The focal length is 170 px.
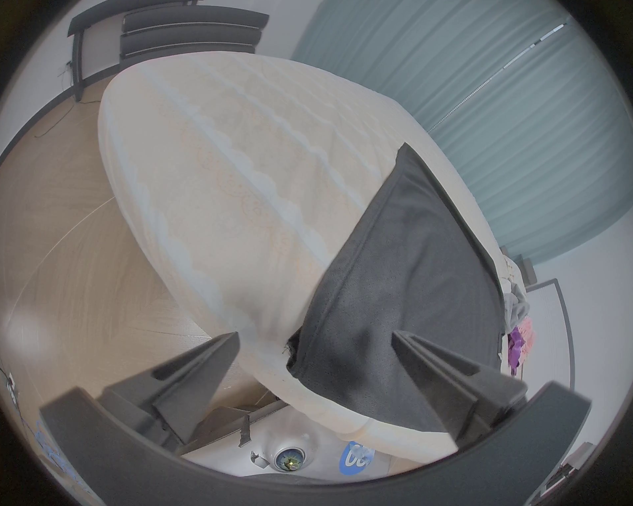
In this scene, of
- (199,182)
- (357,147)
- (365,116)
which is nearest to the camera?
(199,182)

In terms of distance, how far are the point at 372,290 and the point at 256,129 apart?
18.0 centimetres

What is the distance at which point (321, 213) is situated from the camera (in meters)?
0.14

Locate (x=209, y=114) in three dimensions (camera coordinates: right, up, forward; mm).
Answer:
(-100, 130, 117)

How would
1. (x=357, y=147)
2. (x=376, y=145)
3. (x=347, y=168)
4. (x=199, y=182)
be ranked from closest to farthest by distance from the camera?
(x=199, y=182)
(x=347, y=168)
(x=357, y=147)
(x=376, y=145)

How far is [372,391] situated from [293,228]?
14.0 centimetres

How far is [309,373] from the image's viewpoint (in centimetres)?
9.5

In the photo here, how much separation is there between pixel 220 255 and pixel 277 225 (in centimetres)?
4.2

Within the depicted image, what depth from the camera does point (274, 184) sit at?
0.410ft

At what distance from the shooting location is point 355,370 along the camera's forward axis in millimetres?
108

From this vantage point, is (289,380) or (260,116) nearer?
(289,380)

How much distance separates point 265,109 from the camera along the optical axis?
155 millimetres

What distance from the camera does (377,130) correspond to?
0.30 m

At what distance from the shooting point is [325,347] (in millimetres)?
103

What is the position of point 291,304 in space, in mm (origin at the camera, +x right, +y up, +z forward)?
(-16, -32, 105)

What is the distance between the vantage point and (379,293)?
135 mm

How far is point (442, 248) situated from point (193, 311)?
31.1 cm

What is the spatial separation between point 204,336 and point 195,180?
459 millimetres

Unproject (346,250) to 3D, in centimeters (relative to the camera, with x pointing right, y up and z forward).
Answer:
(2.4, 0.2, 13.5)

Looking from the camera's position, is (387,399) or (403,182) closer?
(387,399)

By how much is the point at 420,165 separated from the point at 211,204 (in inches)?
15.46

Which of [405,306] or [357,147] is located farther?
[357,147]

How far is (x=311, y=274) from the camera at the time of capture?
117 mm
